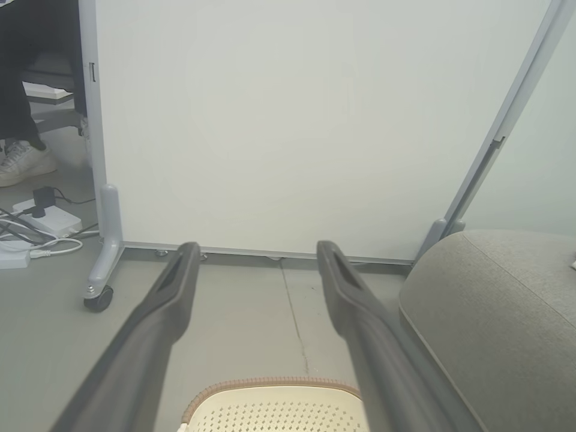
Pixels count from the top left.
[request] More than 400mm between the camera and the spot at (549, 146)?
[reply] yes
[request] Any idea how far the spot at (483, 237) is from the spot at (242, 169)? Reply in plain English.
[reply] 525mm or so.
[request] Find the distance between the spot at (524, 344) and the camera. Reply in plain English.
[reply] The depth is 448mm.
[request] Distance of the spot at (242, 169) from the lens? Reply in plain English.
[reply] About 706mm from the camera.
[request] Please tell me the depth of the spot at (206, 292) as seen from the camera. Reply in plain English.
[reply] The camera is 754mm from the spot at (206, 292).
